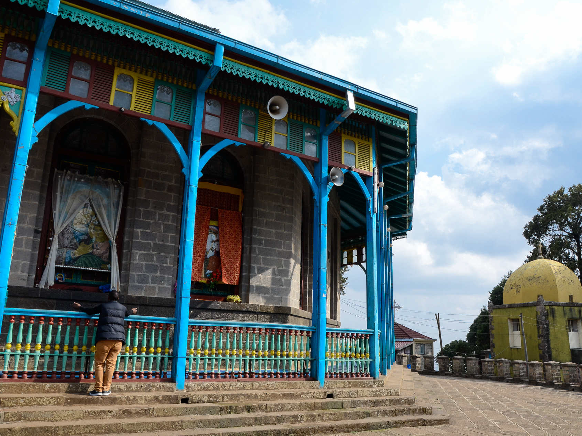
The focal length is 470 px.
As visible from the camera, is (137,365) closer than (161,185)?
Yes

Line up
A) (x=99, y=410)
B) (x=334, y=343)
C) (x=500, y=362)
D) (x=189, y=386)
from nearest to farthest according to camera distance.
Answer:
(x=99, y=410)
(x=189, y=386)
(x=334, y=343)
(x=500, y=362)

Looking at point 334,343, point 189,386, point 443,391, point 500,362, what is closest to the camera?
point 189,386

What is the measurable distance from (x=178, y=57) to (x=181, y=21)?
0.60 meters

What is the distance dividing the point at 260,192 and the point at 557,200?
33.9 meters

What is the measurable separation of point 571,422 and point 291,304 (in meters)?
5.53

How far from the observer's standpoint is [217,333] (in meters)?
8.70

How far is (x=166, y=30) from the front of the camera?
691cm

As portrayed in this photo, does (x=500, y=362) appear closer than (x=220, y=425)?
No

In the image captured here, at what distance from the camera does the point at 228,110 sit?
7.83 meters

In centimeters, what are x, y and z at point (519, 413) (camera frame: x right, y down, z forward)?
(435, 373, 897)

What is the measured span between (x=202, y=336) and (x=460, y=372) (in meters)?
17.0

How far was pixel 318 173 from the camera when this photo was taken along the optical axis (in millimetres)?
8553

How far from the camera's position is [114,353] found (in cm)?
588

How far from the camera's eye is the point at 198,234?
31.1 ft

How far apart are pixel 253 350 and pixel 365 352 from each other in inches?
87.5

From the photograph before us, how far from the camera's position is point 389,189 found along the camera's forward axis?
1413 centimetres

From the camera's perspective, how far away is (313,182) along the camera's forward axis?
841cm

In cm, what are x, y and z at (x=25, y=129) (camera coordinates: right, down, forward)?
(-350, -117, 614)

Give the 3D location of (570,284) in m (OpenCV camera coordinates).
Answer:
(15.33, 3.64, 25.80)

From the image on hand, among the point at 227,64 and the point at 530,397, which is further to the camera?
the point at 530,397

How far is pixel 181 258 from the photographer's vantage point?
6.92 m

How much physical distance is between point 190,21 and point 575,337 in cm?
2468
